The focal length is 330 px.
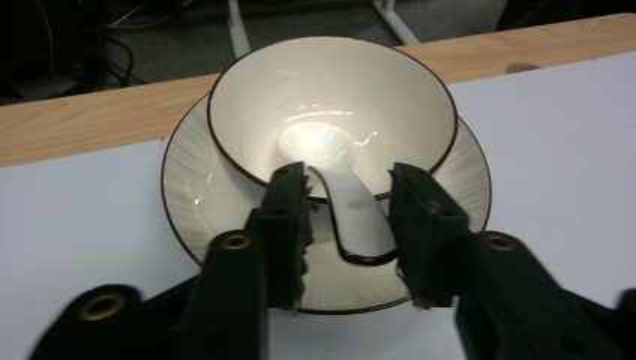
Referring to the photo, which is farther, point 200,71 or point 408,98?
point 200,71

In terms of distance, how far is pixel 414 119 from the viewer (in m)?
0.17

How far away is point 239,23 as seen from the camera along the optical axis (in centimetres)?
143.4

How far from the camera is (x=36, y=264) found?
0.17m

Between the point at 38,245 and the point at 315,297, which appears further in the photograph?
the point at 38,245

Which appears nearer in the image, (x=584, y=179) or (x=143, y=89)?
(x=584, y=179)

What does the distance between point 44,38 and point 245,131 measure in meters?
1.29

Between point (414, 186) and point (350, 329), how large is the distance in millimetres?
103

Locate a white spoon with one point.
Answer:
(348, 206)

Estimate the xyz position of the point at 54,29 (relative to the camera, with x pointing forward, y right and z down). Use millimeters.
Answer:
(1041, -849, -487)

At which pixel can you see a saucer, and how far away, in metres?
(191, 203), 0.173 metres

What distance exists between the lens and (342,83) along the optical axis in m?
0.19

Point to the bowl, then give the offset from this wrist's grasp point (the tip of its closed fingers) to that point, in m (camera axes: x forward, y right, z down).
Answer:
(330, 105), offset (0.085, -0.002, -0.053)

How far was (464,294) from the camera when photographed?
0.245ft

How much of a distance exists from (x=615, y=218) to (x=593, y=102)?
0.401ft

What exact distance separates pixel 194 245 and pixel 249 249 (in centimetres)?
9.5

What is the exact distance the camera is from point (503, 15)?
1.27m

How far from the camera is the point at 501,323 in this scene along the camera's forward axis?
0.06 metres

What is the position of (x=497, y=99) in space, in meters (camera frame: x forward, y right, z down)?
(0.272, 0.150, -0.068)

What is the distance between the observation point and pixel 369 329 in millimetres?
160
